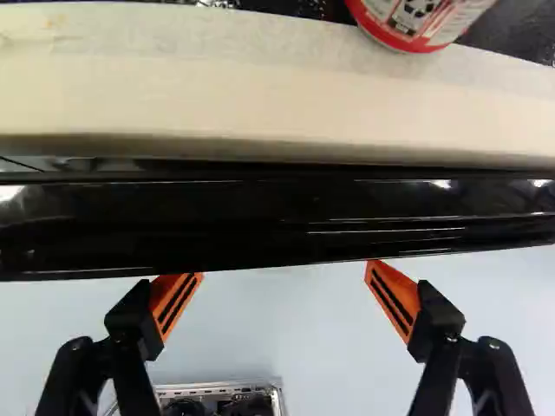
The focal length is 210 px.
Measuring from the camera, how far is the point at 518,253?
1.02 meters

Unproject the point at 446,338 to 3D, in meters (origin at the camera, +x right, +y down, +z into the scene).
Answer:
(0.081, 0.061, 0.102)

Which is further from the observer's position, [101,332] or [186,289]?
[101,332]

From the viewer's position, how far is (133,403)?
0.08 m

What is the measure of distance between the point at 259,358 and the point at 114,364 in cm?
85.8

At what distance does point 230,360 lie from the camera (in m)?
0.78

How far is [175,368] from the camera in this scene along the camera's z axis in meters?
0.75

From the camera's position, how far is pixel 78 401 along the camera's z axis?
81 millimetres

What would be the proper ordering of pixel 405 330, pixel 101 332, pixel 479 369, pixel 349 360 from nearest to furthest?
pixel 479 369 < pixel 405 330 < pixel 101 332 < pixel 349 360

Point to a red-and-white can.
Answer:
[416,19]

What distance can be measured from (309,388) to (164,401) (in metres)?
0.52

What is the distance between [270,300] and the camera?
2.714 feet

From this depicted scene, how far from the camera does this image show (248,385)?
0.75 meters

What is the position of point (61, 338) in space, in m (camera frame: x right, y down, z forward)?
(-0.784, 0.428, 0.694)

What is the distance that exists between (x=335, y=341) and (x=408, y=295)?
873mm

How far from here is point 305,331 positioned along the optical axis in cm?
83.6

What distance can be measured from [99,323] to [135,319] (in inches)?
35.56

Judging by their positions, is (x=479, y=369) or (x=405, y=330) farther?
(x=405, y=330)
